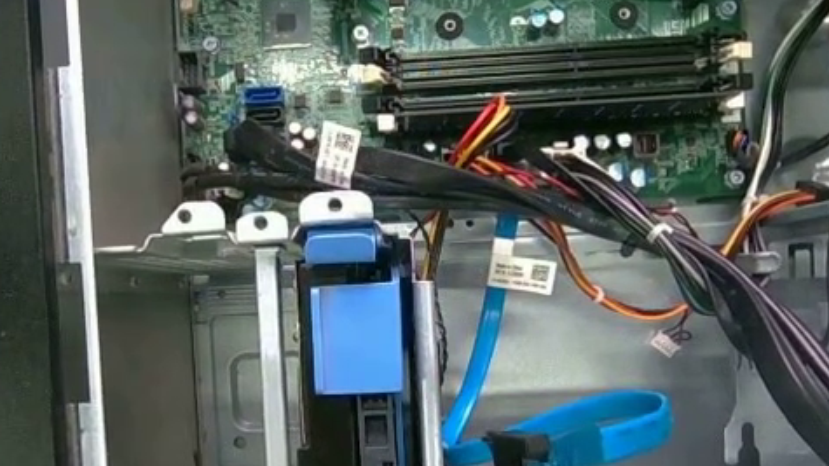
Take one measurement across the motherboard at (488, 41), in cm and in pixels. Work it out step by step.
True span ≈ 23.8 cm
Edge pixels: (177, 41), (740, 41)
Span in pixels = 740 − 177 = 563 px
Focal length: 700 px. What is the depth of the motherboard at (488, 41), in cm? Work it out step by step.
Distance = focal length × true span / span in pixels = 700 × 23.8 / 563 = 29.6 cm
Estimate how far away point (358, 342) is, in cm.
16.4
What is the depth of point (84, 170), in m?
0.157
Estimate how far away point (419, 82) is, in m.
0.292
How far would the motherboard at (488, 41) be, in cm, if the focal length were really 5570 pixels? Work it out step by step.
Distance = focal length × true span / span in pixels = 5570 × 23.8 / 563 = 235.5 cm
